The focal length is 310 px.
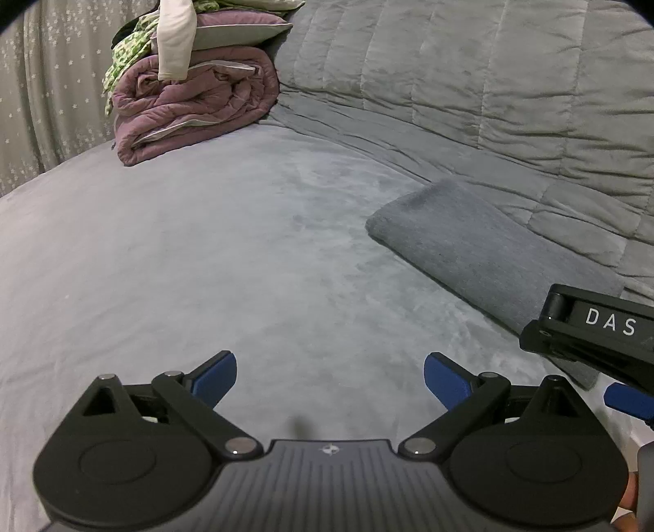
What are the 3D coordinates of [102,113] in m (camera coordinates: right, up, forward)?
(-1.699, 1.279, 1.529)

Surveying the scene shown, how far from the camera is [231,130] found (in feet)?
2.66

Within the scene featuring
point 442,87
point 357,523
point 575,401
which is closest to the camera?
point 357,523

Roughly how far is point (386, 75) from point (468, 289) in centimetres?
47.4

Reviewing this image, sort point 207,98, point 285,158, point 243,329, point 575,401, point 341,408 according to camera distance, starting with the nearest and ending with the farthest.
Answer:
point 575,401 → point 341,408 → point 243,329 → point 285,158 → point 207,98

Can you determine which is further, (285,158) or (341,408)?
(285,158)

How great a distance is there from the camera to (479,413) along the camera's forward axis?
0.07m

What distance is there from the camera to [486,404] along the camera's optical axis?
0.240ft

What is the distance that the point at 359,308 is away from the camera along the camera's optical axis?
285 millimetres

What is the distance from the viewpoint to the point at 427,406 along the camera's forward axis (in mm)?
206

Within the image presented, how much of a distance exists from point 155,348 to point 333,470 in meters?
0.26

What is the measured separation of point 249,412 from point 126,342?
0.15 metres

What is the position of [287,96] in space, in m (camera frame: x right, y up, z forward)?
(-0.129, 0.570, 0.798)

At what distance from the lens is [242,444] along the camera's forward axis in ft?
0.20

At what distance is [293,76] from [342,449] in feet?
3.06

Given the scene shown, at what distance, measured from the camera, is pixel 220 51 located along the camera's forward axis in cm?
66.9

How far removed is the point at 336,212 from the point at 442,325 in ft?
0.73

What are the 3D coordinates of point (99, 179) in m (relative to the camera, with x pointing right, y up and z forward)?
(-0.643, 0.292, 0.634)

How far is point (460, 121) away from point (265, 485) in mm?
530

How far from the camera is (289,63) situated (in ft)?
2.38

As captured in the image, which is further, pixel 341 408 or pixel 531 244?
pixel 531 244

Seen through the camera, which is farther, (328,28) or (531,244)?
(328,28)

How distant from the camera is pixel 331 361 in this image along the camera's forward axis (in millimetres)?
242
